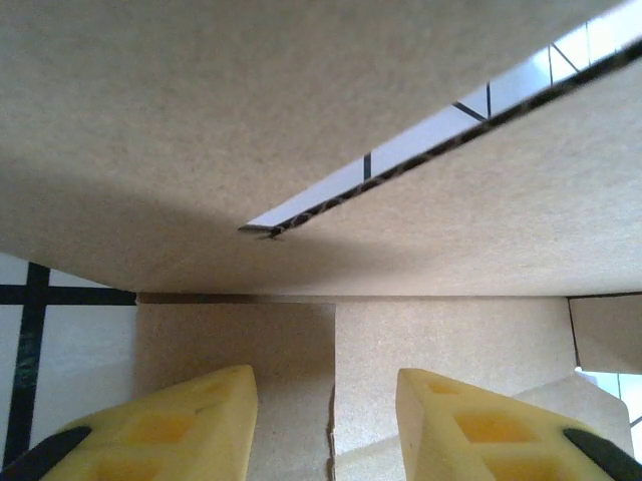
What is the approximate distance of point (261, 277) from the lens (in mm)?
96

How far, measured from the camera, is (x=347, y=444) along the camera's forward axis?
12.9 centimetres

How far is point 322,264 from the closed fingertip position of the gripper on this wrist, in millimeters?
31

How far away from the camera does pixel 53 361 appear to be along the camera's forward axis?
0.08 meters

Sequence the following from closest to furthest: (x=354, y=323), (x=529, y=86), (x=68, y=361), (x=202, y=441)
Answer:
(x=202, y=441)
(x=68, y=361)
(x=354, y=323)
(x=529, y=86)

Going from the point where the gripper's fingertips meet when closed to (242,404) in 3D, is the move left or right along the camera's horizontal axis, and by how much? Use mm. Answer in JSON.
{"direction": "left", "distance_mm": 17}

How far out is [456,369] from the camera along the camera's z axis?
173 mm

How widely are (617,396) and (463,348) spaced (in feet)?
0.73

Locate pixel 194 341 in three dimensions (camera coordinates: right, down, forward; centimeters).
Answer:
(-3.2, 2.5, 10.2)

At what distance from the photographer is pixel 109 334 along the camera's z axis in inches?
3.54

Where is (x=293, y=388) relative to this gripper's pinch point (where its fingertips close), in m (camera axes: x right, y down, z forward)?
(-0.009, 0.009, 0.025)

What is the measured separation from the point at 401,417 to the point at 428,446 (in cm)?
2.0

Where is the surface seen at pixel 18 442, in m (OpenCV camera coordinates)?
(-0.059, 0.040, 0.078)

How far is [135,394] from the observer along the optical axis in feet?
0.30

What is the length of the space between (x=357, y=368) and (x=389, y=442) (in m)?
0.03

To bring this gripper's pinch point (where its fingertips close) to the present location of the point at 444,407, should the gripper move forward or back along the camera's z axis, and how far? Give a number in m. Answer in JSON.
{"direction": "back", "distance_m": 0.022}

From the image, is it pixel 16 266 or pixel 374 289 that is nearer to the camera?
pixel 16 266

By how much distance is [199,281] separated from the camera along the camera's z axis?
0.314 feet

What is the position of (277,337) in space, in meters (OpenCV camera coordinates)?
(-0.012, 0.028, 0.117)

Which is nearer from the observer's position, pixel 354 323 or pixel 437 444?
pixel 437 444

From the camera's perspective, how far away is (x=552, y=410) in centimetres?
22.9

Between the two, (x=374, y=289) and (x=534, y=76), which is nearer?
(x=374, y=289)

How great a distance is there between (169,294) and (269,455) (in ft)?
0.17

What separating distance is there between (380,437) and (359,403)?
17 mm

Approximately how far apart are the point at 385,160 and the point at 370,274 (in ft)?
0.24

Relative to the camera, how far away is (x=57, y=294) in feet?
0.28

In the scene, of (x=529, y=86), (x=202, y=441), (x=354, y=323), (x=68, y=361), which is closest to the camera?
(x=202, y=441)
